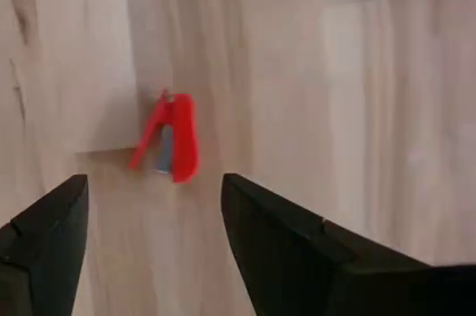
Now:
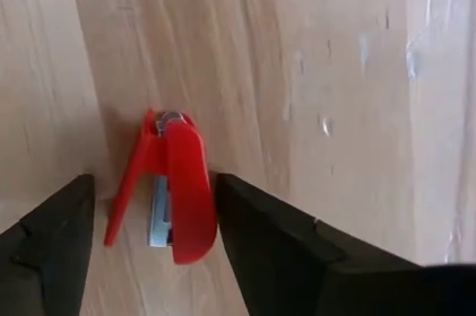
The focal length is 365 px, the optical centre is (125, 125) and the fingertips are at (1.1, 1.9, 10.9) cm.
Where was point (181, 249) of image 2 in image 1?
[176, 174]
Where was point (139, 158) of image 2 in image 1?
[155, 119]
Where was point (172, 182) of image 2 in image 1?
[175, 134]
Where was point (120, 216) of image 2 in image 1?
[140, 147]
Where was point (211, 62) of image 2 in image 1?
[205, 67]
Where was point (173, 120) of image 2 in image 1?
[179, 99]
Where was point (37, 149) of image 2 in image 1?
[95, 108]
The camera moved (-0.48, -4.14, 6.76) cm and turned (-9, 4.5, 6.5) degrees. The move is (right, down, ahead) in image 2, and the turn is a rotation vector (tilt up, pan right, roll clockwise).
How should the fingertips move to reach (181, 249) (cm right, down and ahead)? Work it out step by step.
Same point in image 1: (176, 174)
Lens distortion: small
Without the rotation = (176, 174) rotated by (9, -4.5, -6.5) degrees = (149, 112)
Disparity in y = 112 - 249 = -137 px
Pixels from centre = 112 - 125 = -13 px
Depth = (focal length * move down - pixels from centre * move ahead) / disparity = (365 * (-4.14) - (-13) * 6.76) / (-137) = (-1511.1 - (-87.88)) / (-137) = -1423.22 / (-137) = 10.4 cm
Right of the camera = (x - centre x) * depth / focal length = (181 - 125) * 10.4 / 365 = 1.6 cm
Down from the camera = (y - centre y) * depth / focal length = (249 - 125) * 10.4 / 365 = 3.5 cm
From the fingertips = (right, down, depth) - fingertips = (1.6, 3.5, 10.4) - (1.1, 1.9, 10.9) = (0.5, 1.6, -0.5) cm
Would the fingertips close on that exact spot? maybe
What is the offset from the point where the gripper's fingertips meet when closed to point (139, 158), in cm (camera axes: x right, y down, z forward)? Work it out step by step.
Same point in image 1: (155, 119)
Lens distortion: small
Without the rotation = (155, 119) rotated by (9, -4.5, -6.5) degrees = (122, 59)
Disparity in y = 59 - 158 = -99 px
Pixels from centre = 59 - 125 = -66 px
Depth = (focal length * move down - pixels from centre * move ahead) / disparity = (365 * (-4.14) - (-66) * 6.76) / (-99) = (-1511.1 - (-446.16)) / (-99) = -1064.94 / (-99) = 10.8 cm
Right of the camera = (x - centre x) * depth / focal length = (139 - 125) * 10.8 / 365 = 0.4 cm
Down from the camera = (y - centre y) * depth / focal length = (158 - 125) * 10.8 / 365 = 1.0 cm
From the fingertips = (right, down, depth) - fingertips = (0.4, 1.0, 10.8) - (1.1, 1.9, 10.9) = (-0.7, -0.9, -0.1) cm
Would the fingertips close on that exact spot? yes
